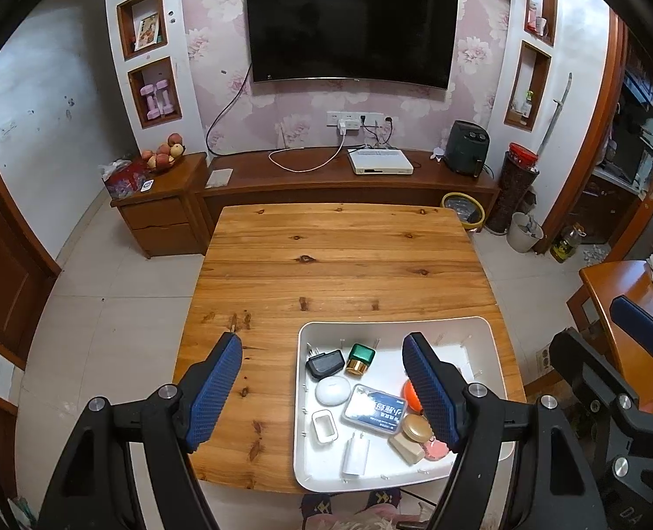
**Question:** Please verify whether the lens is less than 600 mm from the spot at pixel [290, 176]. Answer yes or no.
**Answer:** No

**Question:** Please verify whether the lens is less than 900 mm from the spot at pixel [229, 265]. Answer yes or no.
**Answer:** Yes

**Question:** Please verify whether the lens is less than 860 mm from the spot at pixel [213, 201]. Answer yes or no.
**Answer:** No

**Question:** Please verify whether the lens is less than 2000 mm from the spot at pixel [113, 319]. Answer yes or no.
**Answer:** Yes

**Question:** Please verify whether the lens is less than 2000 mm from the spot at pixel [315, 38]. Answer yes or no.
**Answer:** Yes

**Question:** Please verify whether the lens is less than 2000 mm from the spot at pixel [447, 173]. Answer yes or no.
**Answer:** Yes

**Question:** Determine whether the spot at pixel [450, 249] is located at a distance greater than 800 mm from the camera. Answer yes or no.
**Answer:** No

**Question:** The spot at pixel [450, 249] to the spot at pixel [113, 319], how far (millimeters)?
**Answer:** 1616 mm

